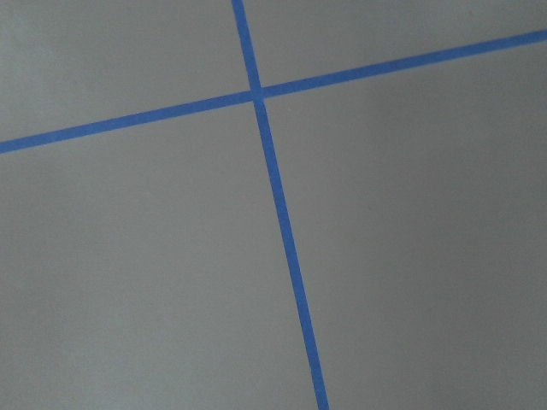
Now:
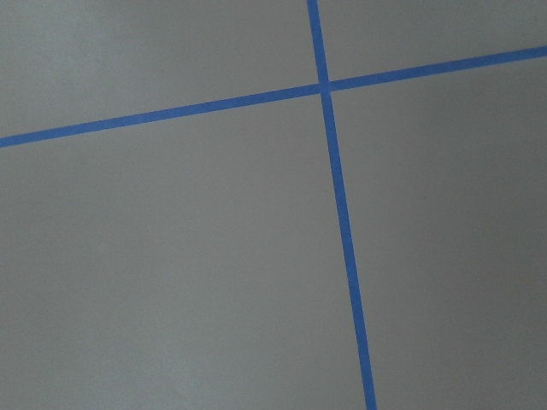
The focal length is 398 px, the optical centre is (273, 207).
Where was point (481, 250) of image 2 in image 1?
[428, 257]
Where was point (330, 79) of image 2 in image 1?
[262, 86]
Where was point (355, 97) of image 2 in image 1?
[290, 103]
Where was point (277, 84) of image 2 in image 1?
[206, 92]
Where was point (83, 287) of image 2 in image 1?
[6, 325]
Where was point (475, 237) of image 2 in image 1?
[422, 244]
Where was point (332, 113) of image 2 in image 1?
[266, 121]
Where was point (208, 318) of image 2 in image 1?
[147, 348]
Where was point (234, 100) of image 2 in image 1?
[160, 111]
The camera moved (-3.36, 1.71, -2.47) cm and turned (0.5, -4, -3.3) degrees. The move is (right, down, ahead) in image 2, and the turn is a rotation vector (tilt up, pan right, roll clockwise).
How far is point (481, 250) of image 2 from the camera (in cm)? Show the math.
In image 1: (428, 257)
Lens distortion: small
With the camera's turn undone = (428, 257) rotated by (-0.5, 4, 3.3) degrees = (458, 272)
Disparity in x = 458 - 481 = -23 px
Pixels from centre = 458 - 273 = 185 px
Depth = (focal length * move right - pixels from centre * move ahead) / disparity = (398 * (-3.36) - 185 * (-2.47)) / (-23) = (-1337.28 - (-456.95)) / (-23) = -880.33 / (-23) = 38.3 cm
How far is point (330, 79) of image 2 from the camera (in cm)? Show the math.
In image 1: (262, 86)
Lens distortion: small
With the camera's turn undone = (262, 86) rotated by (-0.5, 4, 3.3) degrees = (297, 90)
Disparity in x = 297 - 330 = -33 px
Pixels from centre = 297 - 273 = 24 px
Depth = (focal length * move right - pixels from centre * move ahead) / disparity = (398 * (-3.36) - 24 * (-2.47)) / (-33) = (-1337.28 - (-59.28)) / (-33) = -1278 / (-33) = 38.7 cm
